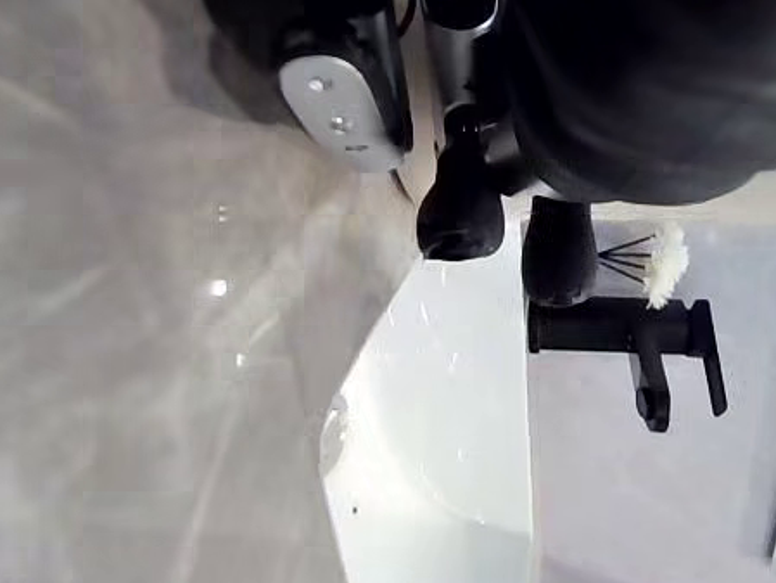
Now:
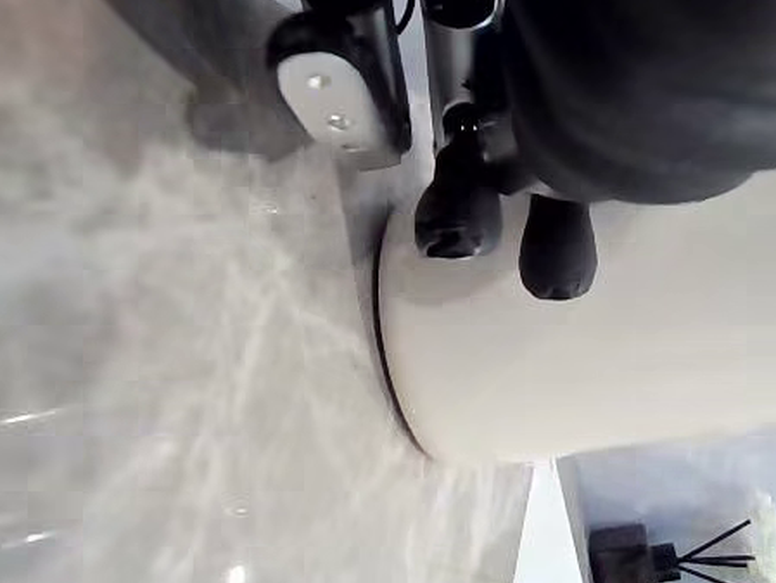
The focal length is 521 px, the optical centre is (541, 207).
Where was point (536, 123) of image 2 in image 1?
on the gripper
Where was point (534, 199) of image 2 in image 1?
on the gripper
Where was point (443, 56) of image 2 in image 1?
on the gripper
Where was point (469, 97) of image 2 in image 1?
on the gripper
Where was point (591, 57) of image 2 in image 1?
on the gripper
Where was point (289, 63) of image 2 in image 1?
on the gripper
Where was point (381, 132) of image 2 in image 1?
on the gripper
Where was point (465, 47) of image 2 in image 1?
on the gripper
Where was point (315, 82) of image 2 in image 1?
on the gripper
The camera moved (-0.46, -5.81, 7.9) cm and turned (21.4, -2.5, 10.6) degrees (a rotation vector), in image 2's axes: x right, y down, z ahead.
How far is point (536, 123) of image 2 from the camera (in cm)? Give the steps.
In image 1: it moves with the camera, so can't triangulate
Depth: about 7.8 cm
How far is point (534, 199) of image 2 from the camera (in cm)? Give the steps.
In image 1: it moves with the camera, so can't triangulate
Depth: about 11.5 cm
